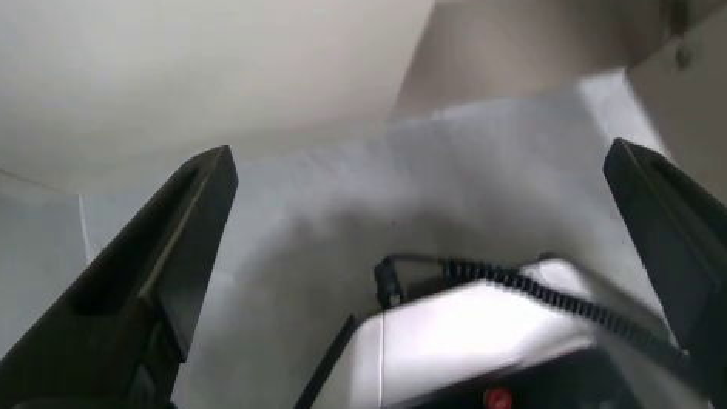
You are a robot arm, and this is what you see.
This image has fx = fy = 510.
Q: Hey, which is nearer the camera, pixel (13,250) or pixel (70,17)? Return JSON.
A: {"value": "pixel (70,17)"}
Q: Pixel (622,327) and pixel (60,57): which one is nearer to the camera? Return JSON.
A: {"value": "pixel (60,57)"}
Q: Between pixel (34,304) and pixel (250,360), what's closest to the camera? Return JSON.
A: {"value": "pixel (34,304)"}
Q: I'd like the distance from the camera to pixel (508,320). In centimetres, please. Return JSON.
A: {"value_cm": 52.2}
